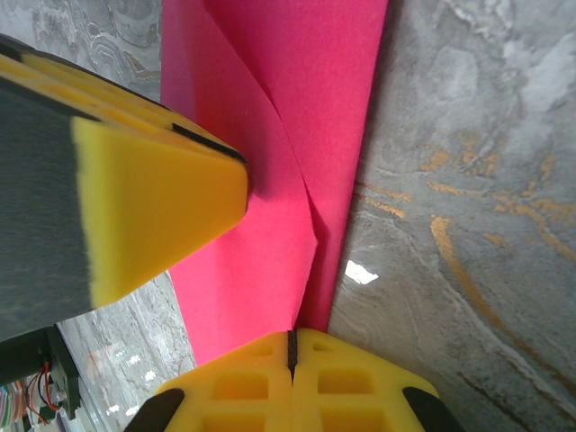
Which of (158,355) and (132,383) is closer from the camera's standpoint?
(158,355)

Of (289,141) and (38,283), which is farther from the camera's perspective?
(289,141)

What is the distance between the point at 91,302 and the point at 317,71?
65 mm

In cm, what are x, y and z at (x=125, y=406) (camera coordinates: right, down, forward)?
(-11.1, 12.8, 23.5)

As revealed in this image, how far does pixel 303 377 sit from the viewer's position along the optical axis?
67 mm

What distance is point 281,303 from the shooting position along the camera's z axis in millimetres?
95

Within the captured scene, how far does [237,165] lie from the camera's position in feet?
0.277

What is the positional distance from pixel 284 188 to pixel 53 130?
0.050 meters

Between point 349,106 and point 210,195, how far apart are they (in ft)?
0.117

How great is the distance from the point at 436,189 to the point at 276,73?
1.82 inches

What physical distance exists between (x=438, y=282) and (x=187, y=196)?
53mm

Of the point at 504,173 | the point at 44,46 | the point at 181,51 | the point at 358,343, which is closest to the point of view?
the point at 504,173

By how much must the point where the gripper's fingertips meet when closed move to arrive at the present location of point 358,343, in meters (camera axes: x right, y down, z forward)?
(0.015, -0.006, -0.011)

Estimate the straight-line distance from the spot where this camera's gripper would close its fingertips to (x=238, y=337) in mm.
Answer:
27

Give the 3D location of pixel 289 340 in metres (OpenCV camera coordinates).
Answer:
(0.000, 0.030, 0.083)

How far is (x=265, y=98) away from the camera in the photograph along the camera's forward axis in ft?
0.288

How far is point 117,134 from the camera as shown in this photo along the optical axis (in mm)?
58

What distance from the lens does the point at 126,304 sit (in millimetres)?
201

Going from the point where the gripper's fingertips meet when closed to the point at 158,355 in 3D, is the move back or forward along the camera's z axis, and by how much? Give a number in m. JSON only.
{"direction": "forward", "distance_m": 0.082}

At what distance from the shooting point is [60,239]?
5.8 centimetres

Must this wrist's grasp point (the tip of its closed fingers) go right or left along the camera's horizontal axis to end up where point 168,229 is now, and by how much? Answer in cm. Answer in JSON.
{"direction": "left", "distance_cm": 2.6}

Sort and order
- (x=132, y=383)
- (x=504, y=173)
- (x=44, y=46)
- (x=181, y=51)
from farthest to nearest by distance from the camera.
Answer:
(x=44, y=46) > (x=132, y=383) > (x=181, y=51) > (x=504, y=173)

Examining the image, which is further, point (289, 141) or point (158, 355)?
point (158, 355)

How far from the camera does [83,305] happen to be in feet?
0.212

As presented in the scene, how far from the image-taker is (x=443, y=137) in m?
0.061

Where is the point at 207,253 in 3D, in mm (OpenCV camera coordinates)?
(-28, 13, 121)
